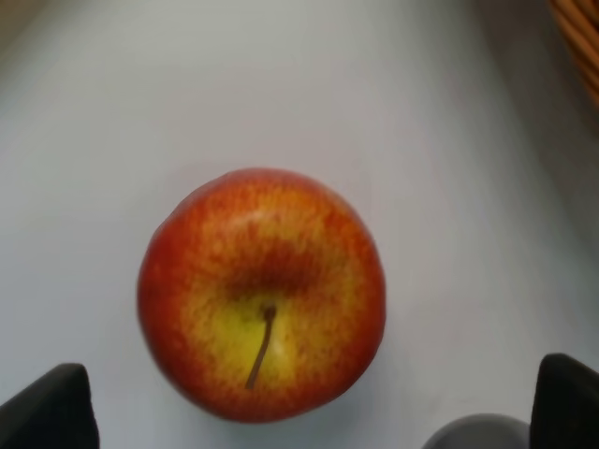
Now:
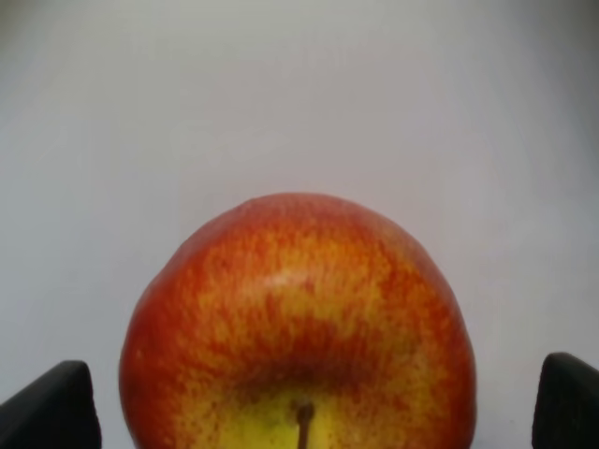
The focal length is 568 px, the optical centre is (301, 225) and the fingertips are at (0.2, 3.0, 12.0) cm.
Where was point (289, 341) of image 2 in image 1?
[262, 254]
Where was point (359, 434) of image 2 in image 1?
[306, 323]
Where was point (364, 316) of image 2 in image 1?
[312, 239]
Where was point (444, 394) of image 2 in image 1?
[363, 294]
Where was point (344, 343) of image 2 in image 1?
[299, 257]
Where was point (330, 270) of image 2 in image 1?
[291, 209]
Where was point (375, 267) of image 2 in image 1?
[320, 209]
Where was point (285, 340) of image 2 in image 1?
[260, 254]
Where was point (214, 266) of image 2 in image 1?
[213, 205]
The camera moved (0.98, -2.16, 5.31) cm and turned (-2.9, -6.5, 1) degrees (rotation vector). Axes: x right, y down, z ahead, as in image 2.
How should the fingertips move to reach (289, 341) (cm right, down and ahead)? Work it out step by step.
Match in image 1: (262, 254)
Lens distortion: small
Without the rotation = (262, 254) rotated by (2.9, 6.5, -1) degrees = (327, 225)
Shift in y = 225 - 341 = -116 px
Pixels from centre = 225 - 225 = 0 px
Depth = (focal length × move down - pixels from centre × move ahead) / shift = (568 × (-2.16) - 0 × 5.31) / (-116) = (-1226.88 - 0) / (-116) = -1226.88 / (-116) = 10.6 cm
Right of the camera = (x - centre x) × depth / focal length = (289 - 301) × 10.6 / 568 = -0.2 cm
Down from the camera = (y - centre y) × depth / focal length = (341 - 225) × 10.6 / 568 = 2.2 cm
From the fingertips = (right, down, depth) - fingertips = (-0.2, 2.2, 10.6) - (0.2, 3.0, 12.0) = (-0.4, -0.8, -1.4) cm
Between the fingers? maybe
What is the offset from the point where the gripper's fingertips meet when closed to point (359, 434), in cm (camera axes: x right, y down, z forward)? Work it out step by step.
Match in image 1: (306, 323)
Lens distortion: small
Without the rotation = (306, 323) rotated by (2.9, 6.5, -1) degrees = (372, 294)
Shift in y = 294 - 434 = -140 px
Pixels from centre = 294 - 225 = 69 px
Depth = (focal length × move down - pixels from centre × move ahead) / shift = (568 × (-2.16) - 69 × 5.31) / (-140) = (-1226.88 - 366.39) / (-140) = -1593.27 / (-140) = 11.4 cm
Right of the camera = (x - centre x) × depth / focal length = (359 - 301) × 11.4 / 568 = 1.2 cm
Down from the camera = (y - centre y) × depth / focal length = (434 - 225) × 11.4 / 568 = 4.2 cm
From the fingertips = (right, down, depth) - fingertips = (1.2, 4.2, 11.4) - (0.2, 3.0, 12.0) = (1.0, 1.2, -0.6) cm
Between the fingers? yes
